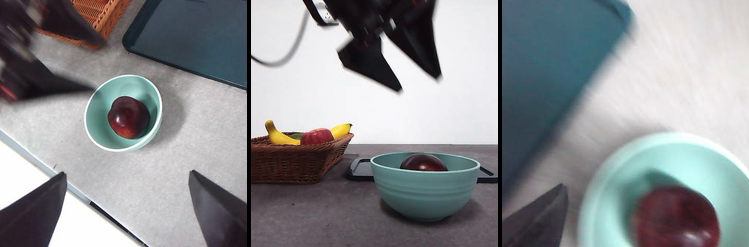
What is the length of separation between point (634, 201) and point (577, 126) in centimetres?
7.7

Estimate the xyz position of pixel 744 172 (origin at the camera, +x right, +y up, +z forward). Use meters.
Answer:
(0.080, -0.033, 0.220)

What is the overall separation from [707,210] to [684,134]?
3.24 inches

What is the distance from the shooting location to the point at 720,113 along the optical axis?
289 millimetres

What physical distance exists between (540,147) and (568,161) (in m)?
0.03

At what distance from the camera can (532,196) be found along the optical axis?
0.876 ft

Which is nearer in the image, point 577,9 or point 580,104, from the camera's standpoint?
point 580,104

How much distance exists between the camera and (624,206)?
0.26 m

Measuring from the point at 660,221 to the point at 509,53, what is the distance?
192 mm

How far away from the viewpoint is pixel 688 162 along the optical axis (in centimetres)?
25.5

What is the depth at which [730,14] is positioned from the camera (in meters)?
0.32

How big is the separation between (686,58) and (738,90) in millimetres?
56

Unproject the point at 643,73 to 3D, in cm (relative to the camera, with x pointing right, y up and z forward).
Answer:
(1.6, 4.4, 29.9)

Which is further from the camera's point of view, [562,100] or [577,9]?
[577,9]

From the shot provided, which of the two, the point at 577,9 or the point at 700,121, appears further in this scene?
the point at 577,9

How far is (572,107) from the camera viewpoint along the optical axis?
0.29m

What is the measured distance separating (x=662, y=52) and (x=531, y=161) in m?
0.14

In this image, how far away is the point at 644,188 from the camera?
10.32 inches

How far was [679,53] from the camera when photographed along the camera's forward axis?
30.5 cm

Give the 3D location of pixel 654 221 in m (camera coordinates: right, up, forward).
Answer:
(0.018, -0.060, 0.209)

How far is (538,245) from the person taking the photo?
103 millimetres
